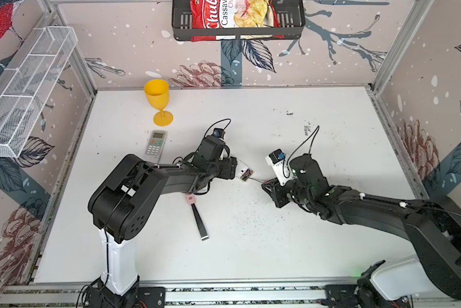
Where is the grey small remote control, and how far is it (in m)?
(157, 142), 1.059 m
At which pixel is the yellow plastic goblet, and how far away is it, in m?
(157, 90), 1.048 m
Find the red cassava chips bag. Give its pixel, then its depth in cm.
(220, 9), 88.5 cm
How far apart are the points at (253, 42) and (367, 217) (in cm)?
74.4
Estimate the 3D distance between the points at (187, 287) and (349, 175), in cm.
60.0
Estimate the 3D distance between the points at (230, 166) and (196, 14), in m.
0.467
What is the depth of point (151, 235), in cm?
86.0
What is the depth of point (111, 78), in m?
1.230
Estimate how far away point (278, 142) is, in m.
1.064
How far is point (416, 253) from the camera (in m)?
0.470
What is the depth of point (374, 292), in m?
0.642
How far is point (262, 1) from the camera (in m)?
0.868
